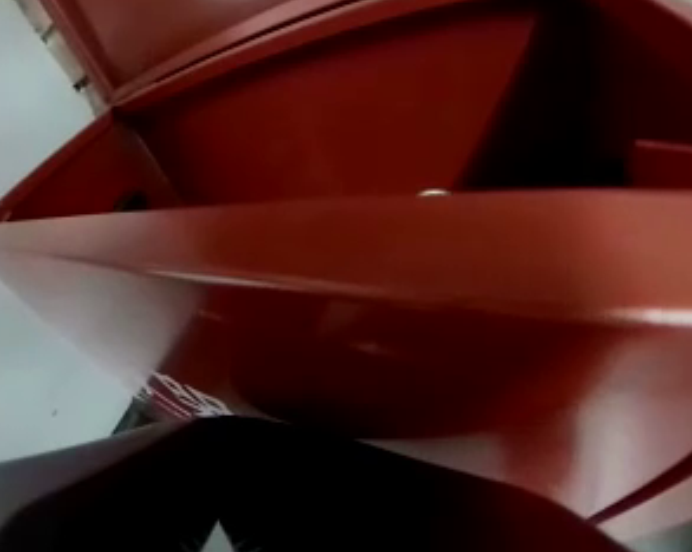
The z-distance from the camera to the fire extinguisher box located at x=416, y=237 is 55 mm.
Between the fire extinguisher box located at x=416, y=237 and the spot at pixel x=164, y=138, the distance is 287 mm.
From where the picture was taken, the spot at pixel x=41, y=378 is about 359 mm away.
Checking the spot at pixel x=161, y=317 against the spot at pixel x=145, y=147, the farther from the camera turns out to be the spot at pixel x=145, y=147.
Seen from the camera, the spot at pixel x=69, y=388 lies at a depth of 399 mm.
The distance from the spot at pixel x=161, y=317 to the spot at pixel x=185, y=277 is 30 mm.
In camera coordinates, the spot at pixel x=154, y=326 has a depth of 92 mm.
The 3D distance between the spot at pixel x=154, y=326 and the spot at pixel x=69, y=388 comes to 478 mm.
